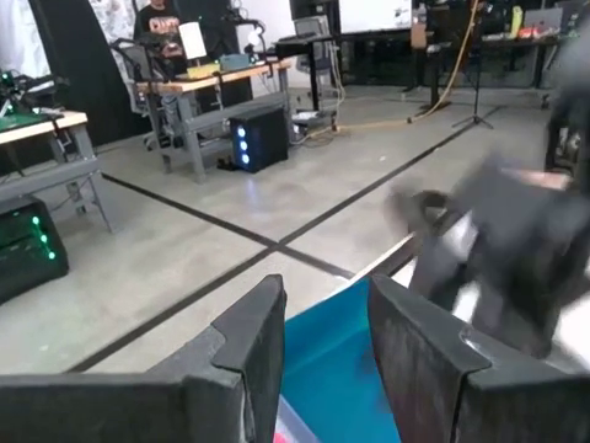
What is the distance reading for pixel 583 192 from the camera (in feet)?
0.638

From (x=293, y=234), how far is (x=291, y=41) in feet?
6.811

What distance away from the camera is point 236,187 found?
3357 millimetres

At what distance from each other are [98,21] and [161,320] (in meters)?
3.324

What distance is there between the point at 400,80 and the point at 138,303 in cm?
419.6

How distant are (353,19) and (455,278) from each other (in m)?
4.816

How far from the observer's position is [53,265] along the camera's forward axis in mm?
2439

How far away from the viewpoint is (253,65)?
122.97 inches

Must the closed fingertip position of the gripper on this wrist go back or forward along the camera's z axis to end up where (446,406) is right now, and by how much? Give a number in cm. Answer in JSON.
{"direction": "back", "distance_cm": 4.7}

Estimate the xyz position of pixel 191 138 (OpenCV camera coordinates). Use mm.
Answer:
(-846, -675, 3235)

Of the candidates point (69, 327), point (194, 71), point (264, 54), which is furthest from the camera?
point (264, 54)

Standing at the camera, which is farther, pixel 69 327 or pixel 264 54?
pixel 264 54

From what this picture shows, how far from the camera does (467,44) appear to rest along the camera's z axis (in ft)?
12.265

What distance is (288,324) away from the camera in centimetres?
42.8

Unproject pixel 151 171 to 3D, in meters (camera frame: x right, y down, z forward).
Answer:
(-1.470, -0.510, 4.063)

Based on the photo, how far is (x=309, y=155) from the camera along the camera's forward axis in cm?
389.6

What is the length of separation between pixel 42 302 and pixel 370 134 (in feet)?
10.875

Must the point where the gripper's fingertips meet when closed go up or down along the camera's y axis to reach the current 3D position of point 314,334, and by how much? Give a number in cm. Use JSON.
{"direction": "down", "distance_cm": 10.9}

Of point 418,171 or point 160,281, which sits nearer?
point 160,281

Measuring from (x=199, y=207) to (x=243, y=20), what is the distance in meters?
1.572

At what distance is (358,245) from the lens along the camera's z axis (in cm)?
224.7

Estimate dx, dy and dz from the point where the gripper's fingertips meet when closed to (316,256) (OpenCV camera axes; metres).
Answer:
(0.109, 0.172, 2.082)

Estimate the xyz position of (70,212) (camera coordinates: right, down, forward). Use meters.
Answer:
(-1.933, -0.079, 3.378)

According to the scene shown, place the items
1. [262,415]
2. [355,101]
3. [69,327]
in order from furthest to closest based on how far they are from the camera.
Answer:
[355,101] > [69,327] > [262,415]

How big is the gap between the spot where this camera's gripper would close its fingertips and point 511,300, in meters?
0.155

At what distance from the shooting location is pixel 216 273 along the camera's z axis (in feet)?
7.302

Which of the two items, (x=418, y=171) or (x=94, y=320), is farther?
(x=418, y=171)
